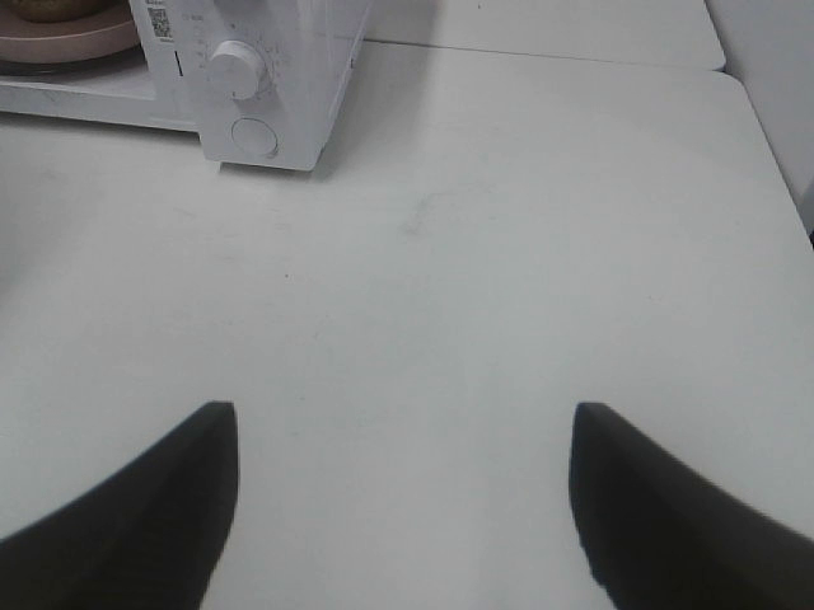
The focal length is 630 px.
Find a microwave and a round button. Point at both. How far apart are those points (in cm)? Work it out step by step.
Microwave: pixel (249, 75), depth ≈ 44.3 cm
Round button: pixel (252, 136), depth ≈ 50.3 cm
Offset across the image ≈ 3.1 cm
Depth offset = 50.3 - 44.3 = 6.0 cm
Straight-line distance = sqrt(offset across the image^2 + depth offset^2) = sqrt(3.1^2 + 6.0^2) = 6.8 cm
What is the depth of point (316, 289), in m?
0.461
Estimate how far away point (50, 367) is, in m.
0.413
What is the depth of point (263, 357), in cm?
42.2
